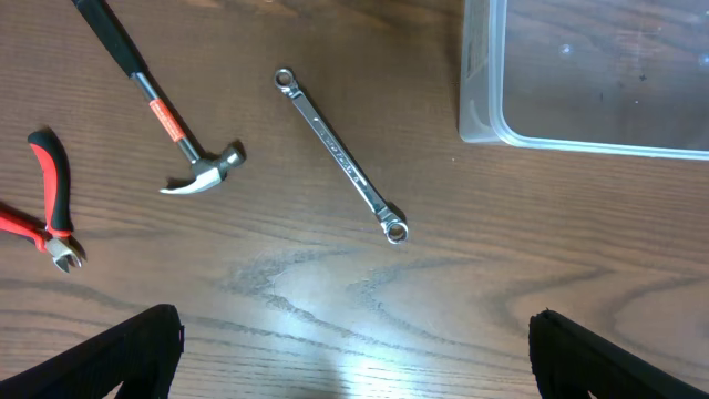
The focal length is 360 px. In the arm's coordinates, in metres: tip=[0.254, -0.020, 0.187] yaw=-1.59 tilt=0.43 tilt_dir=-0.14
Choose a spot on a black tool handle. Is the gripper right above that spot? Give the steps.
Black tool handle: pixel (42, 140)
Going straight down, the gripper lands at: (342, 235)
Error right in the picture ≈ -0.232 m
Error up in the picture ≈ 0.074 m
Picture right, in the arm's axes = (cos(yaw), sin(yaw)) = (cos(-1.59), sin(-1.59)) = (-0.019, -1.000)
Picture up, in the arm's axes = (-sin(yaw), cos(yaw)) = (1.000, -0.019)
Move = error right × picture right + error up × picture up = -0.232 × (-0.019, -1.000) + 0.074 × (1.000, -0.019) = (0.078, 0.231) m
Target = tip + move = (0.254, -0.020) + (0.078, 0.231) = (0.332, 0.211) m
Distance to move = √(0.078² + 0.231²) = 0.244 m
Lined up (within 0.02 m)? 0.244 ≥ 0.02, so no
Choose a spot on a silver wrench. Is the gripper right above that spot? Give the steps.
Silver wrench: pixel (394, 227)
Going straight down, the gripper lands at: (342, 235)
Error right in the picture ≈ 0.043 m
Error up in the picture ≈ 0.007 m
Picture right, in the arm's axes = (cos(yaw), sin(yaw)) = (cos(-1.59), sin(-1.59)) = (-0.019, -1.000)
Picture up, in the arm's axes = (-sin(yaw), cos(yaw)) = (1.000, -0.019)
Move = error right × picture right + error up × picture up = 0.043 × (-0.019, -1.000) + 0.007 × (1.000, -0.019) = (0.006, -0.043) m
Target = tip + move = (0.254, -0.020) + (0.006, -0.043) = (0.260, -0.063) m
Distance to move = √(0.006² + (-0.043)²) = 0.043 m
Lined up (within 0.02 m)? 0.043 ≥ 0.02, so no
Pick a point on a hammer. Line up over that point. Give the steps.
Hammer: pixel (211, 170)
Going straight down, the gripper lands at: (342, 235)
Error right in the picture ≈ -0.101 m
Error up in the picture ≈ 0.051 m
Picture right, in the arm's axes = (cos(yaw), sin(yaw)) = (cos(-1.59), sin(-1.59)) = (-0.019, -1.000)
Picture up, in the arm's axes = (-sin(yaw), cos(yaw)) = (1.000, -0.019)
Move = error right × picture right + error up × picture up = -0.101 × (-0.019, -1.000) + 0.051 × (1.000, -0.019) = (0.053, 0.100) m
Target = tip + move = (0.254, -0.020) + (0.053, 0.100) = (0.307, 0.080) m
Distance to move = √(0.053² + 0.100²) = 0.113 m
Lined up before moving (within 0.02 m)? 0.113 ≥ 0.02, so no
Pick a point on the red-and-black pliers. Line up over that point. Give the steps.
Red-and-black pliers: pixel (50, 237)
Going straight down, the gripper lands at: (342, 235)
Error right in the picture ≈ -0.229 m
Error up in the picture ≈ -0.002 m
Picture right, in the arm's axes = (cos(yaw), sin(yaw)) = (cos(-1.59), sin(-1.59)) = (-0.019, -1.000)
Picture up, in the arm's axes = (-sin(yaw), cos(yaw)) = (1.000, -0.019)
Move = error right × picture right + error up × picture up = -0.229 × (-0.019, -1.000) + (-0.002) × (1.000, -0.019) = (0.002, 0.229) m
Target = tip + move = (0.254, -0.020) + (0.002, 0.229) = (0.256, 0.209) m
Distance to move = √(0.002² + 0.229²) = 0.229 m
Lined up before moving (within 0.02 m)? 0.229 ≥ 0.02, so no
